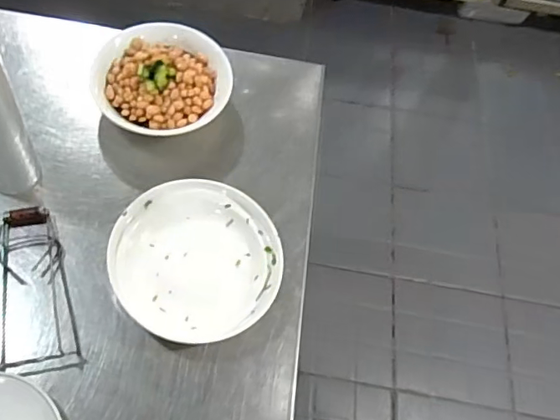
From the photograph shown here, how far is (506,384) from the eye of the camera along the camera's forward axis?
4.902 feet

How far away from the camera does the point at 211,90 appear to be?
28.61 inches

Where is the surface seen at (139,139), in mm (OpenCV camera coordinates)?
(-184, -93, 686)

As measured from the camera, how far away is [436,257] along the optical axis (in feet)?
5.350

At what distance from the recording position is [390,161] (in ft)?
5.921

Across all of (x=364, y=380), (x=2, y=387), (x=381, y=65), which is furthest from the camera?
(x=381, y=65)

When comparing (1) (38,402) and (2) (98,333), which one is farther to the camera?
(2) (98,333)

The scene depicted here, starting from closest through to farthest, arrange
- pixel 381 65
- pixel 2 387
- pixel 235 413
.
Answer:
1. pixel 2 387
2. pixel 235 413
3. pixel 381 65

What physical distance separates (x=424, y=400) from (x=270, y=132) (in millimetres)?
963

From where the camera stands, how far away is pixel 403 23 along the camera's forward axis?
193.0 cm

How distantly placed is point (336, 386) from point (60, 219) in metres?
0.964

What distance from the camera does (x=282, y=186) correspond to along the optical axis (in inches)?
28.16

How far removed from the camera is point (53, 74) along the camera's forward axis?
29.81 inches

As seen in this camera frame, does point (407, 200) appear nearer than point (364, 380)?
No

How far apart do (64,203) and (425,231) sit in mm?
1231

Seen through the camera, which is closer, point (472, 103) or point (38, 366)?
point (38, 366)

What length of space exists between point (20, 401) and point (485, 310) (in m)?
1.333

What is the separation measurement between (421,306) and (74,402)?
116.2cm

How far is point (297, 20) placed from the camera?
1.865 meters

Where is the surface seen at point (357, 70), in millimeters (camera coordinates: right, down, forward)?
(257, -478, 1900)

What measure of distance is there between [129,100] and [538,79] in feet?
5.900

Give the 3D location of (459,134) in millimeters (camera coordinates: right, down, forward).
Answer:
(559, -244, 1832)

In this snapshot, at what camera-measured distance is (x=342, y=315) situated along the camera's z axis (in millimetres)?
1484
